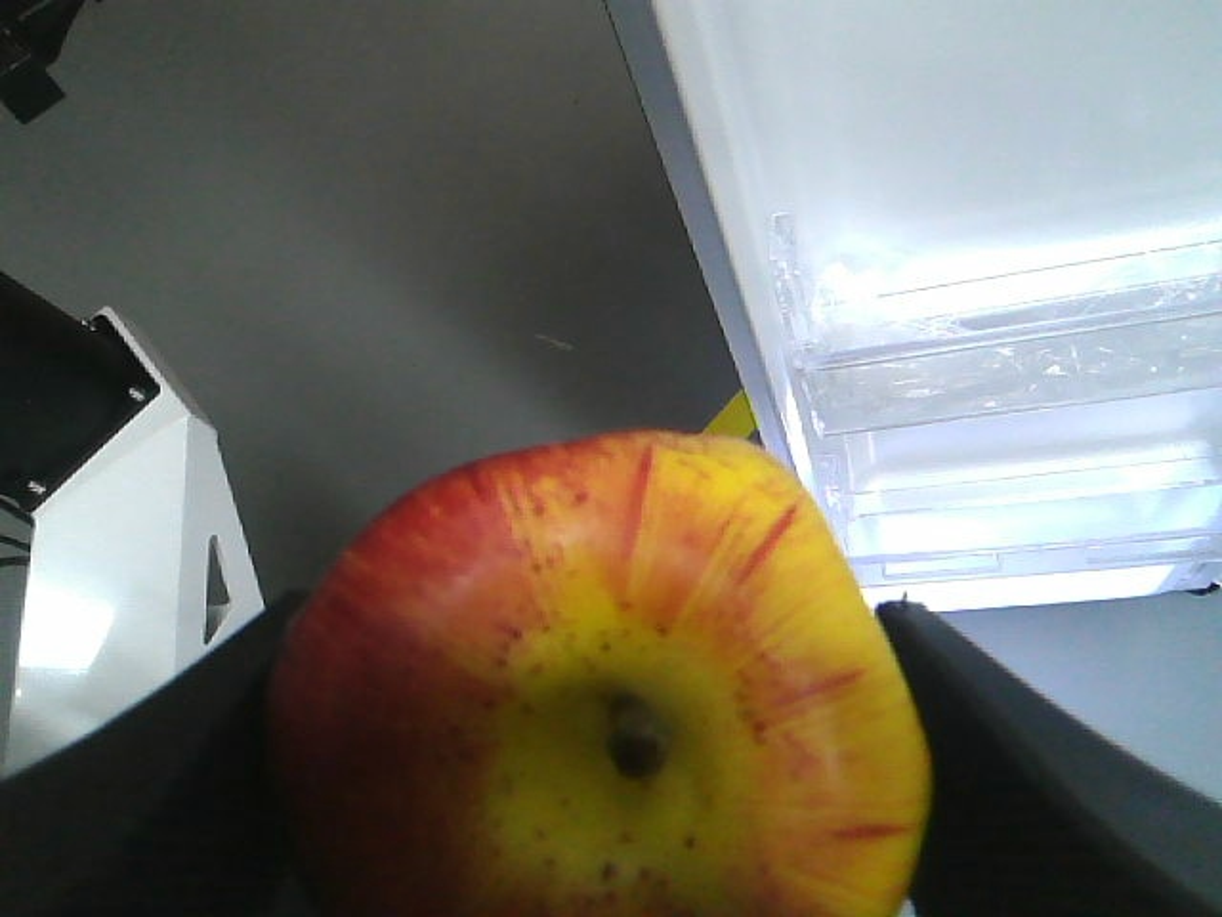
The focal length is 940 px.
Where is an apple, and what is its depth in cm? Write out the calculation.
Position in the image: (602, 686)
Edge pixels: (275, 673), (900, 673)
Size in the image = 900 − 275 = 625 px
True size ≈ 6.3 cm
Distance = focal length × true size ÷ size in the image = 940 × 6.3 ÷ 625 = 9.5 cm
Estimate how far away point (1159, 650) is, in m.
0.99
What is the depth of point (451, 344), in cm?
141.6
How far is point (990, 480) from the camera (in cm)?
71.5
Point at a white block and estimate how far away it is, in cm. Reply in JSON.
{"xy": [115, 556], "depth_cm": 46.6}
